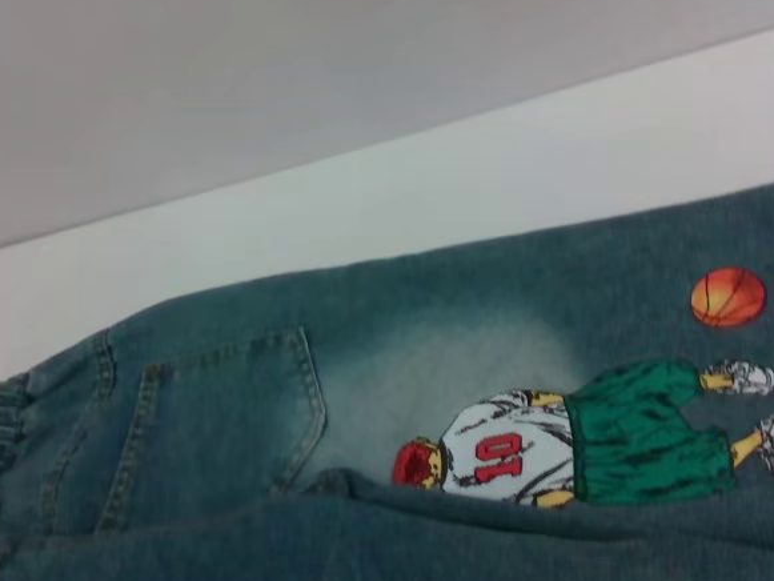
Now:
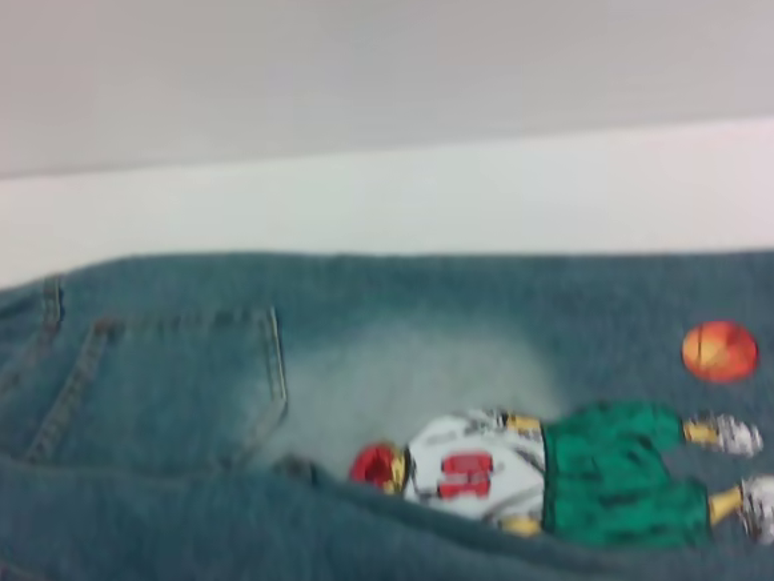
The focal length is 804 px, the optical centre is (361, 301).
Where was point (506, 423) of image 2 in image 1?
[531, 401]
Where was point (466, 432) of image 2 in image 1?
[495, 417]
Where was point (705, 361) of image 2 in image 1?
[714, 311]
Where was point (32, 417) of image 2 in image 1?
[103, 468]
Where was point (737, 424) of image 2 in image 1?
[751, 368]
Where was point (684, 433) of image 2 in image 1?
[701, 385]
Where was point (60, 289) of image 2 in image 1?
[108, 346]
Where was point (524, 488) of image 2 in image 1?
[554, 461]
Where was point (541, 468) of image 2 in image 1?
[568, 439]
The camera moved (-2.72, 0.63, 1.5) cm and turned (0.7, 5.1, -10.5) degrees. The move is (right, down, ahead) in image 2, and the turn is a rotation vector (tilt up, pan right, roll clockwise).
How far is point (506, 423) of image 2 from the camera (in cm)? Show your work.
Same point in image 1: (531, 401)
Lens distortion: small
Without the rotation = (531, 401) rotated by (-0.7, -5.1, 10.5) degrees = (436, 432)
Disparity in x = 436 - 506 = -70 px
Pixels from centre = 436 - 361 = 75 px
Depth = (focal length · move right - pixels from centre · move ahead) / disparity = (804 · (-2.72) - 75 · 1.5) / (-70) = (-2186.88 - 112.5) / (-70) = -2299.38 / (-70) = 32.8 cm
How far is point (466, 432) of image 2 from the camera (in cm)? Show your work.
Same point in image 1: (495, 417)
Lens distortion: small
Without the rotation = (495, 417) rotated by (-0.7, -5.1, 10.5) degrees = (399, 442)
Disparity in x = 399 - 466 = -67 px
Pixels from centre = 399 - 361 = 38 px
Depth = (focal length · move right - pixels from centre · move ahead) / disparity = (804 · (-2.72) - 38 · 1.5) / (-67) = (-2186.88 - 57) / (-67) = -2243.88 / (-67) = 33.5 cm
